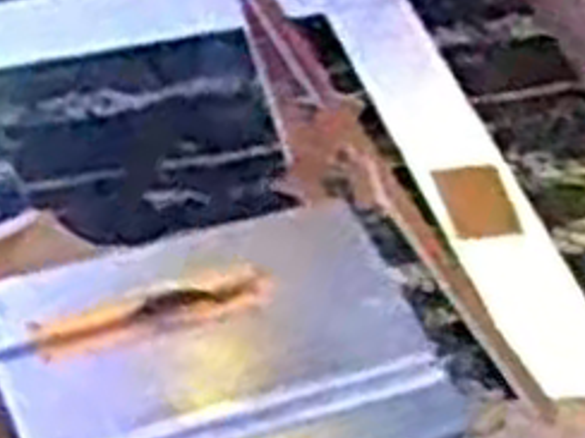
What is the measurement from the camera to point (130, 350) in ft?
4.906

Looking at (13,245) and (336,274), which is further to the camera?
(13,245)

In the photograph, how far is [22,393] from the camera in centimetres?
147.4

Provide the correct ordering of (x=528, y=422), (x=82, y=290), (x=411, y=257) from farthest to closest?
(x=411, y=257) → (x=528, y=422) → (x=82, y=290)

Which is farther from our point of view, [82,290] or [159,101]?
[159,101]

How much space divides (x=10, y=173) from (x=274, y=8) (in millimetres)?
407

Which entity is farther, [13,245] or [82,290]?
[13,245]

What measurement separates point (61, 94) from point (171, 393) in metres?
0.614

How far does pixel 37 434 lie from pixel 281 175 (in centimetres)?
55.6

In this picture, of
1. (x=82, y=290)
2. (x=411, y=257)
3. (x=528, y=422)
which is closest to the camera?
(x=82, y=290)

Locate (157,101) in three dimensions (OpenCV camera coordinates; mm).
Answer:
(-154, -133, 1988)

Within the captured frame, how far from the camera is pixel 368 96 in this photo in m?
2.011

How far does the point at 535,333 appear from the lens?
6.095 ft

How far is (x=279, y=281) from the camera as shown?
157.1 centimetres

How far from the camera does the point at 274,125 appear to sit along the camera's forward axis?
6.483 ft

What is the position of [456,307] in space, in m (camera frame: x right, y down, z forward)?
(0.176, 0.095, 1.873)

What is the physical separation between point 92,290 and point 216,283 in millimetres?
110

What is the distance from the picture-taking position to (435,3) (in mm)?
2157

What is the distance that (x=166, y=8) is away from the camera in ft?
6.842

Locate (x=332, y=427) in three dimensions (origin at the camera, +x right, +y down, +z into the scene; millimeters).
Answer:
(34, 180, 1500)

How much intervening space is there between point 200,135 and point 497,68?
0.389m

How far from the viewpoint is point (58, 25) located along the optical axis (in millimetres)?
2069

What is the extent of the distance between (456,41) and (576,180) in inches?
9.53
